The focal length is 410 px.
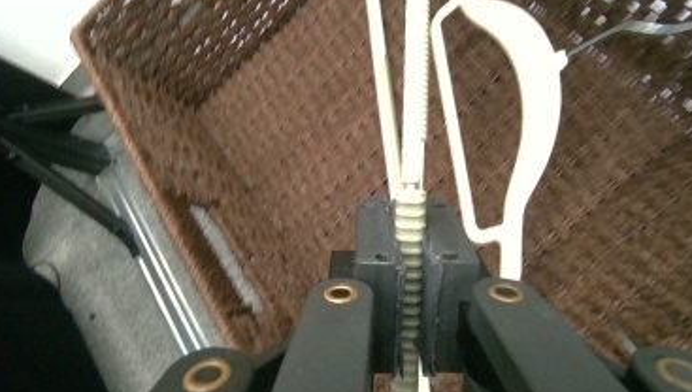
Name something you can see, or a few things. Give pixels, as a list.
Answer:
- hanger (410, 149)

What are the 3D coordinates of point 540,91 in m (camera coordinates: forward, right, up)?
(0.200, 0.096, 0.052)

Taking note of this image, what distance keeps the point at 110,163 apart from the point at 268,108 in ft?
3.853

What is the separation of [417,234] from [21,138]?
1.309 m

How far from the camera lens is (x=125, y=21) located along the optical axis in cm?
29.7

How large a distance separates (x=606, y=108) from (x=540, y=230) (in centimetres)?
9.0

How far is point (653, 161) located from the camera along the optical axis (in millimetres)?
242

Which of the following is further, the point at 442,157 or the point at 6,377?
the point at 6,377

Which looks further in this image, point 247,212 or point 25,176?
point 25,176

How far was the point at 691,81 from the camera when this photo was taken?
22.0 centimetres

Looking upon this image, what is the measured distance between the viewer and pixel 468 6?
24.4cm

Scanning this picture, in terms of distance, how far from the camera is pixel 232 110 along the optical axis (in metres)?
0.370

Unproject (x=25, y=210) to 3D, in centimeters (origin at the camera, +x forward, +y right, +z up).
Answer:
(124.4, -95.9, -4.3)

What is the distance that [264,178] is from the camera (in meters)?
0.344

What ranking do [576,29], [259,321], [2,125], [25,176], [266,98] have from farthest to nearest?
1. [25,176]
2. [2,125]
3. [266,98]
4. [576,29]
5. [259,321]

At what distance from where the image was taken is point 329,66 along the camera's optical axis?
343 millimetres

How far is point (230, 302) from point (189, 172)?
0.355 feet

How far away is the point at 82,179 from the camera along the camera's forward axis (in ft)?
4.377
